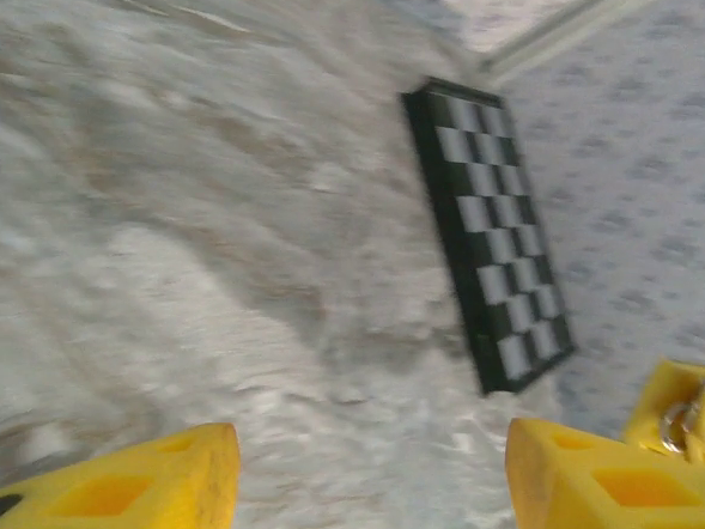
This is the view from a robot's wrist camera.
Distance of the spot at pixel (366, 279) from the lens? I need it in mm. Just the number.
431
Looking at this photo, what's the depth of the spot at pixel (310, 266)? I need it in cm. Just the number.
38.9
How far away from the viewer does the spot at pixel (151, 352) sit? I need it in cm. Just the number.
28.7
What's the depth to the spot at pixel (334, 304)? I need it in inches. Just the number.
15.6
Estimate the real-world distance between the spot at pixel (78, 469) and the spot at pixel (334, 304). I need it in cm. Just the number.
32.6
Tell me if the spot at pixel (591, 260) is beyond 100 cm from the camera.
no
